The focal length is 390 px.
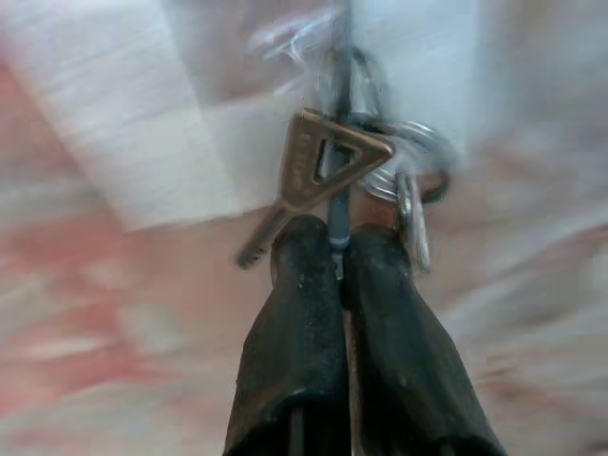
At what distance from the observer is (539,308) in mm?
190

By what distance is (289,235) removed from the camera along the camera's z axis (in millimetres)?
97

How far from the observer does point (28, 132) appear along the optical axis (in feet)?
0.312

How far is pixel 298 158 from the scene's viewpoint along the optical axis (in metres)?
0.096

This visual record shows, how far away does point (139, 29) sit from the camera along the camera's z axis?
0.083m

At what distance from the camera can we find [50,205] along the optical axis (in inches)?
4.37

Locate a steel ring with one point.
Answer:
[381,184]

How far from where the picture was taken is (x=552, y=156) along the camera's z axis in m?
0.123

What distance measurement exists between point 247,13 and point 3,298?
0.419ft

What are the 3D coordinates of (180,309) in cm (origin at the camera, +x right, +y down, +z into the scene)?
(-5.0, 3.2, 15.2)

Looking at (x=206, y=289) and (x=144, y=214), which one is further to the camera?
(x=206, y=289)

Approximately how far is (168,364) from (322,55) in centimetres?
15.4

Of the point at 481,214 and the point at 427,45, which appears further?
the point at 481,214

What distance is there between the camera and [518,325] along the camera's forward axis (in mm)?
197

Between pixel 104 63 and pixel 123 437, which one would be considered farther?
pixel 123 437

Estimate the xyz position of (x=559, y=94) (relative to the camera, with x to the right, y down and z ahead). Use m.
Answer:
(0.071, -0.038, 0.108)

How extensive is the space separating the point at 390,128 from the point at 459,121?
0.024m
